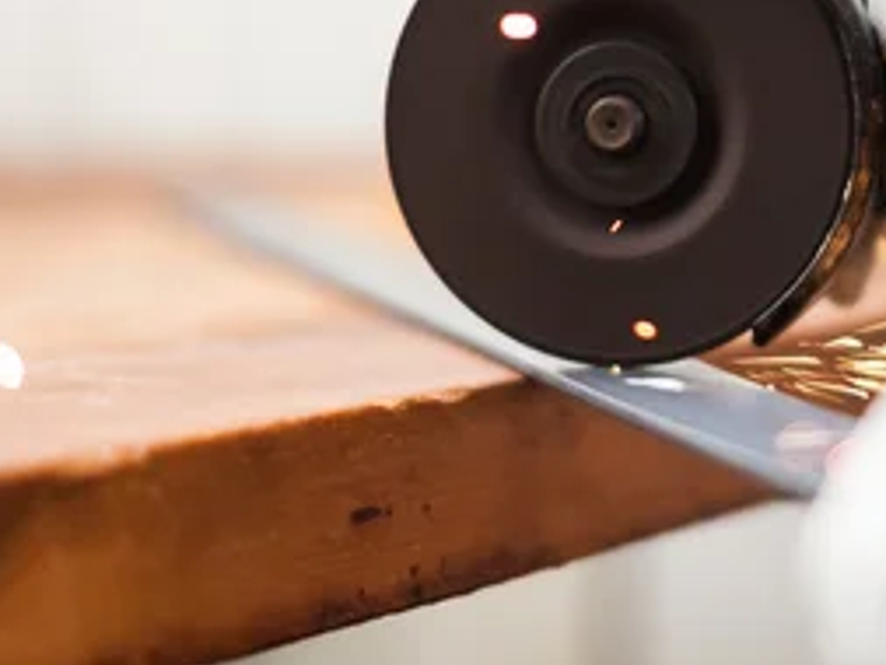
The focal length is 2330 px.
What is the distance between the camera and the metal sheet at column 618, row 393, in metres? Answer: That's 0.542 m.
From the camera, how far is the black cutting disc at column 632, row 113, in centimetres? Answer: It's 54.1 cm away.
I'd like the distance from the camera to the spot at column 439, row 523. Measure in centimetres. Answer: I'd say 52.1 cm.
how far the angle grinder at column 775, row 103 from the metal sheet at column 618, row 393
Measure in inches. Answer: Just about 3.0 in.
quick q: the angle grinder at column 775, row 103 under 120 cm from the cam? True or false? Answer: true
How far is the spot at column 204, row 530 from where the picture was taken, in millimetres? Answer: Roughly 477 mm from the viewpoint.
